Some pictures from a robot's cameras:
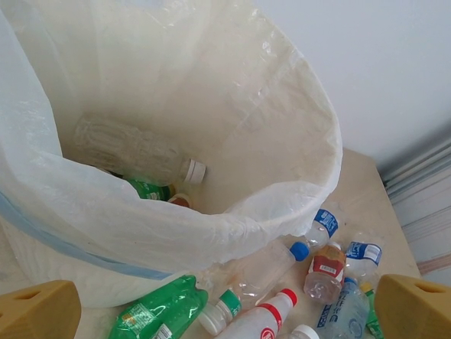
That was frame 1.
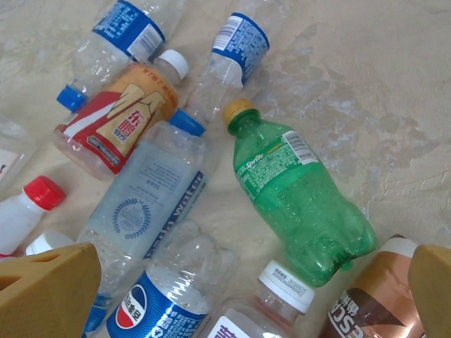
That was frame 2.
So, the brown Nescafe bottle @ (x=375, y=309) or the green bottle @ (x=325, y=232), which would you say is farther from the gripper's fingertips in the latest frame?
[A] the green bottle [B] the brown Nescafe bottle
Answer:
B
